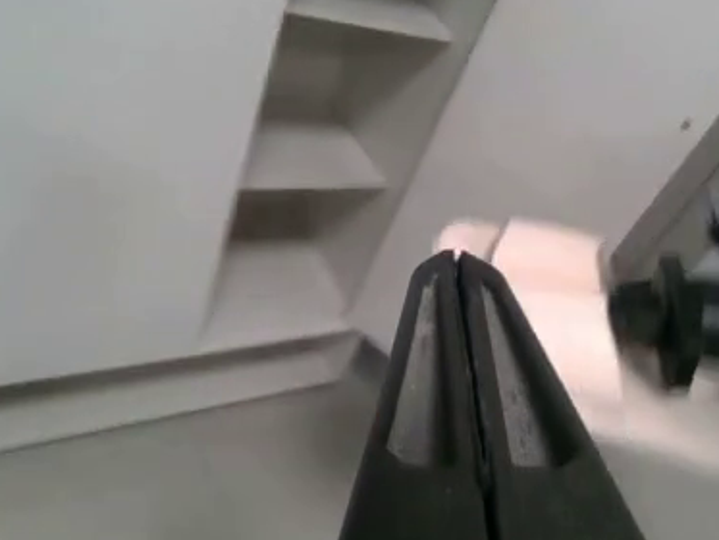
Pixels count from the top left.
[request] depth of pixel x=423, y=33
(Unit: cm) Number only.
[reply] 71.8
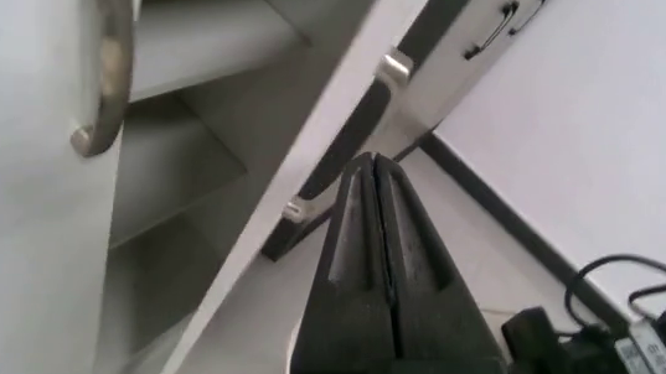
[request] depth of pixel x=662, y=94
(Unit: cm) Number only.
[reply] 88.9
